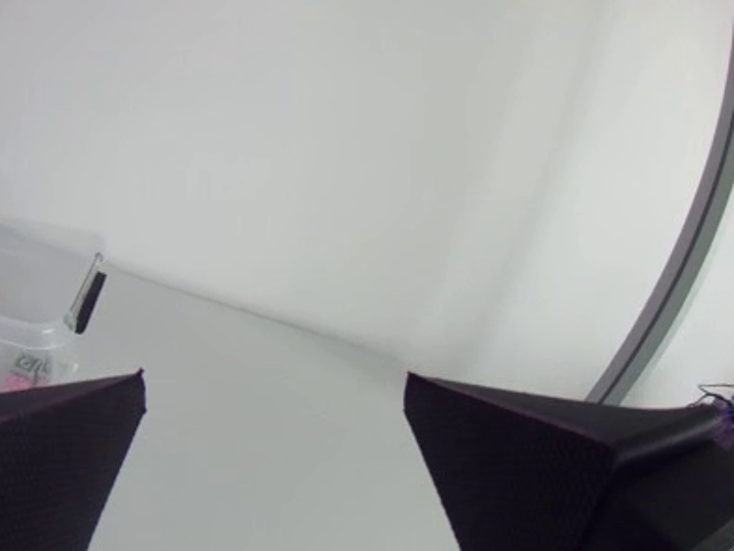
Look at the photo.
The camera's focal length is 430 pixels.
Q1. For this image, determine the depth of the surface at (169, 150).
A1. Roughly 600 millimetres

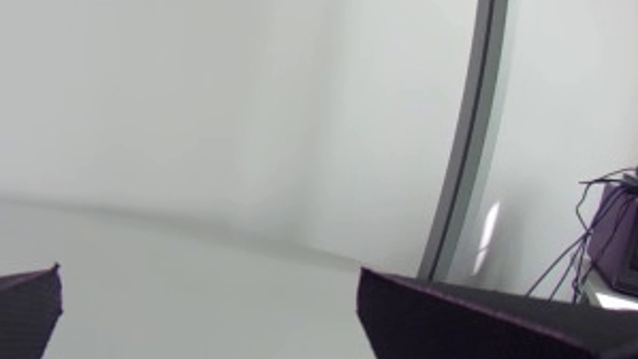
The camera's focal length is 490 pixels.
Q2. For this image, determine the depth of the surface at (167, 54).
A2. Roughly 735 millimetres

